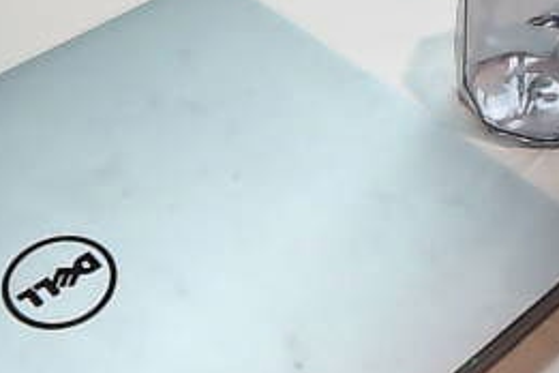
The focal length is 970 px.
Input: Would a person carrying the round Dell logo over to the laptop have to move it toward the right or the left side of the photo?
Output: Right.
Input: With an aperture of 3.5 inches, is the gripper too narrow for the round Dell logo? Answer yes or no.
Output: No.
